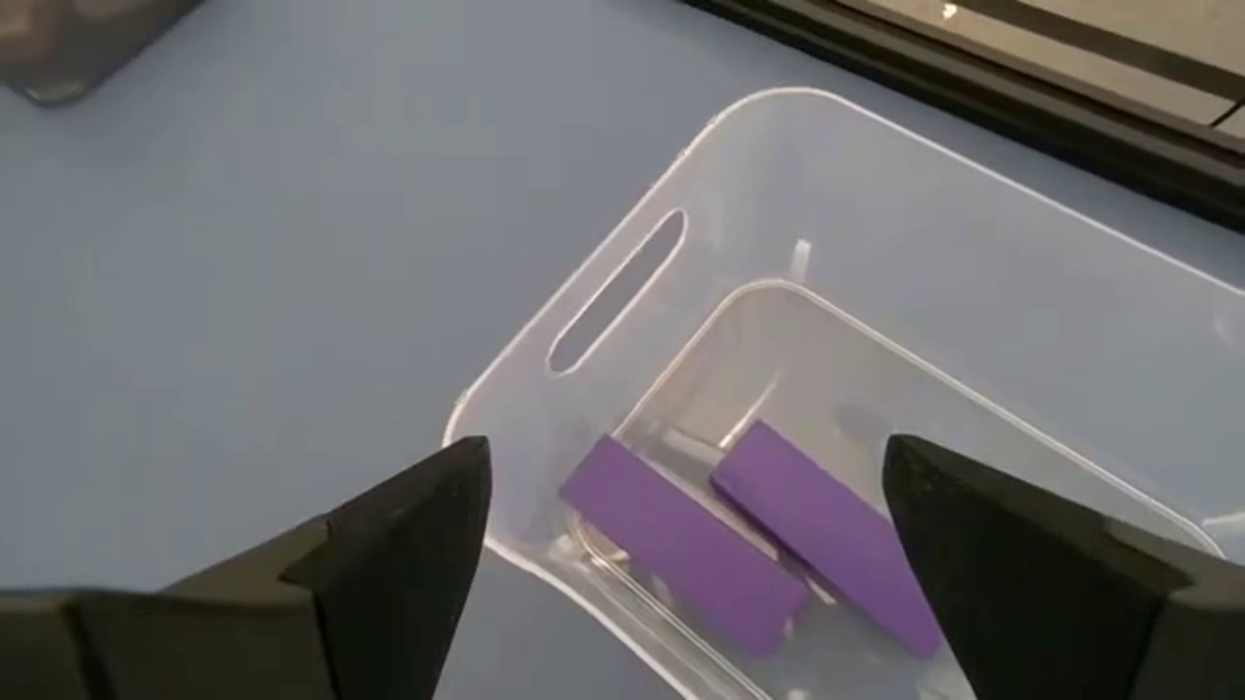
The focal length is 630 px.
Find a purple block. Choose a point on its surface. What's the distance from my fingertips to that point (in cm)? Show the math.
Where the fingertips would meet: pixel (684, 462), depth: about 10.9 cm
Purple block: pixel (728, 582), depth: about 17.6 cm
Forward = object depth - fingertip depth = 17.6 - 10.9 = 6.7 cm
Right of the fingertips: about 1.9 cm
Down from the fingertips: about 4.5 cm
Distance = sqrt(forward^2 + right^2 + down^2) = sqrt(6.7^2 + 1.9^2 + 4.5^2) = 8.3 cm
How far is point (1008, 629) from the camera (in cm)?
7.7
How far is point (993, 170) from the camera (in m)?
0.240
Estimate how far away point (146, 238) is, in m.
0.278
